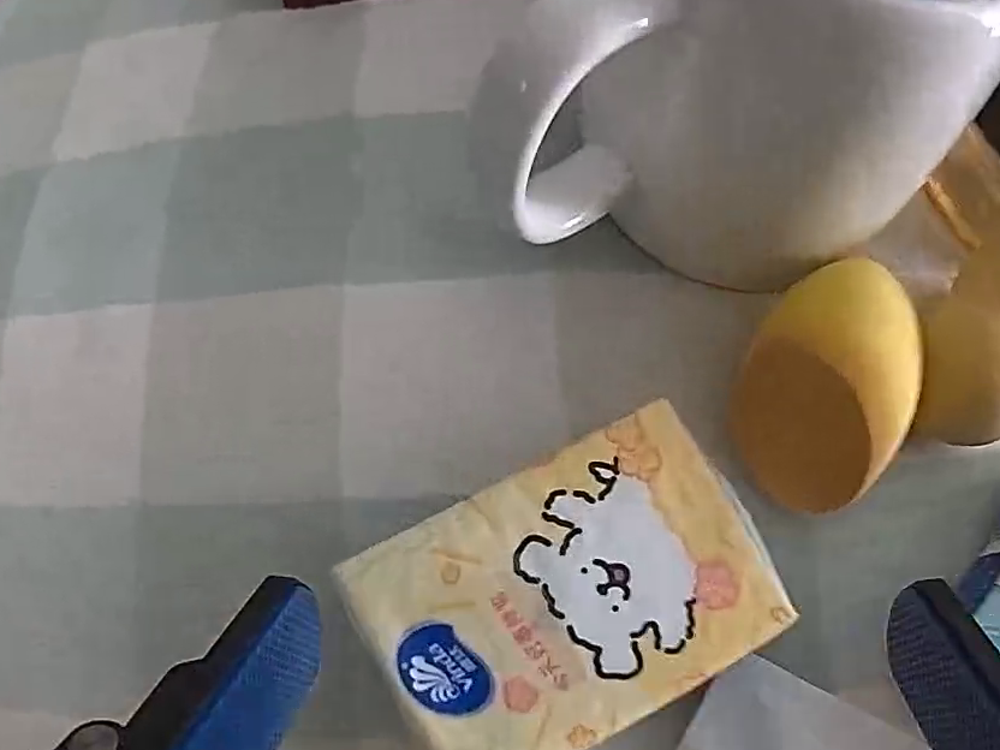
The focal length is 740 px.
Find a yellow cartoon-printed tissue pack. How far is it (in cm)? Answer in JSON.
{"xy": [572, 599], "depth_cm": 12.8}
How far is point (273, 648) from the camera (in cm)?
9.1
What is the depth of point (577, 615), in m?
0.13
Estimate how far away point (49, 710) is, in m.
0.13
